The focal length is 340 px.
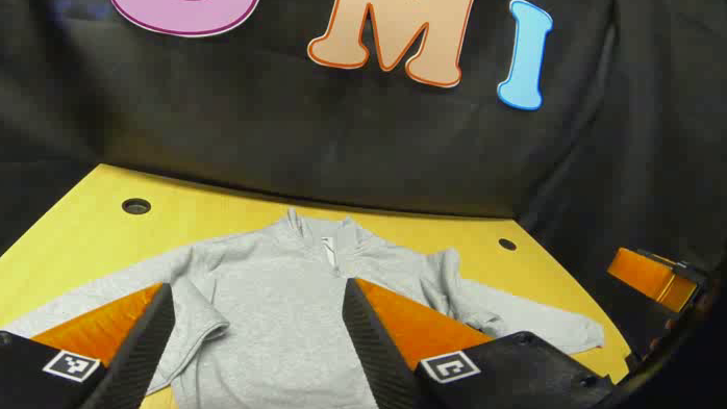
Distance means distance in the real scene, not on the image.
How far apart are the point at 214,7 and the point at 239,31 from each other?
2.39 inches

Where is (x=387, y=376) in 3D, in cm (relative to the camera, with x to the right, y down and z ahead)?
(1.3, 6.4, 9.7)

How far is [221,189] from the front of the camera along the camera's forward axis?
615mm

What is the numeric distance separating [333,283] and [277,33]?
453 mm

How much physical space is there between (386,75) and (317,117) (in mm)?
154

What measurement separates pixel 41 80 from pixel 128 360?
60.6 centimetres

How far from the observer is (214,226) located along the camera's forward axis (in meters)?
0.517

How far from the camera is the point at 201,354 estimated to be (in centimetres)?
30.8

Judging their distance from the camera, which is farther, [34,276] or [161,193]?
[161,193]

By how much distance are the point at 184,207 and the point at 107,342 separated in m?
0.506

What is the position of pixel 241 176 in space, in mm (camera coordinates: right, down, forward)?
(-231, -58, 599)

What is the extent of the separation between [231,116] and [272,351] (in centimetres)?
42.6

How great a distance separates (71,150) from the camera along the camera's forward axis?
17.34 inches

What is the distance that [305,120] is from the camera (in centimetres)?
56.1

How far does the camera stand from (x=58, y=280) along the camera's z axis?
283 millimetres

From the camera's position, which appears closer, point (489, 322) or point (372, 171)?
point (489, 322)

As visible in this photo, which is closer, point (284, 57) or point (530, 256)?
point (284, 57)

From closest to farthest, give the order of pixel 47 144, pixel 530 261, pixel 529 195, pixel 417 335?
1. pixel 417 335
2. pixel 47 144
3. pixel 530 261
4. pixel 529 195

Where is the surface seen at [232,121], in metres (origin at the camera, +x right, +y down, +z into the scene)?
(-0.222, -0.161, 0.521)

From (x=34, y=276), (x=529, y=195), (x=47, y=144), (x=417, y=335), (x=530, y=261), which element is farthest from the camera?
(x=529, y=195)

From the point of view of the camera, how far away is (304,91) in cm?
52.5

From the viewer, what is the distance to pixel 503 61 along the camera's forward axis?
0.620 metres

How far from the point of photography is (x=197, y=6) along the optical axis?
1.204ft
